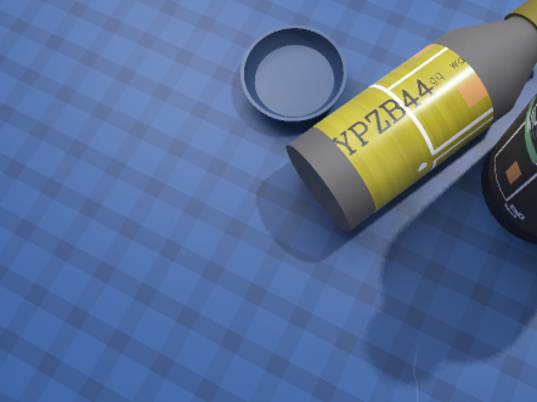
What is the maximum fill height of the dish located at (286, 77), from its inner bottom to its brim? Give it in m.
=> 0.01
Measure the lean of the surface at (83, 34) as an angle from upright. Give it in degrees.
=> 90
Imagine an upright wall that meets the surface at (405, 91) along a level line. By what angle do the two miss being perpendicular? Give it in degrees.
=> 17
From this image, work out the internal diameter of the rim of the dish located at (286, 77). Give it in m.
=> 0.05
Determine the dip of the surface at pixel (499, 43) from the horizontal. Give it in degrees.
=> 23
